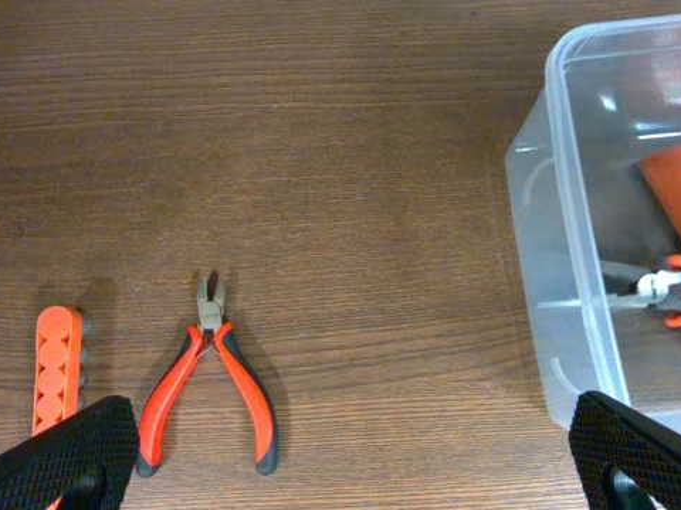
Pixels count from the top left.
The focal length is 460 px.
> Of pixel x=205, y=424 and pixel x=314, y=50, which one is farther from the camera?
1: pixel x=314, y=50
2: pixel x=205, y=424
1
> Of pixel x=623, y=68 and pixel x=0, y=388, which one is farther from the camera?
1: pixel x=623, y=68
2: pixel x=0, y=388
2
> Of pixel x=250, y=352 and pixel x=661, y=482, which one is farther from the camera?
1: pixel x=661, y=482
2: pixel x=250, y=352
2
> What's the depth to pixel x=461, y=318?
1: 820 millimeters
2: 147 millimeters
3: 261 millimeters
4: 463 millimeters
3
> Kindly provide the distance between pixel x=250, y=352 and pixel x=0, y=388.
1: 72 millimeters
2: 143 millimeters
2
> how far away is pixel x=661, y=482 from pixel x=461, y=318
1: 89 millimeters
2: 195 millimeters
2
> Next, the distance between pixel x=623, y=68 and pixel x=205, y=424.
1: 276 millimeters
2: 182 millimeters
1
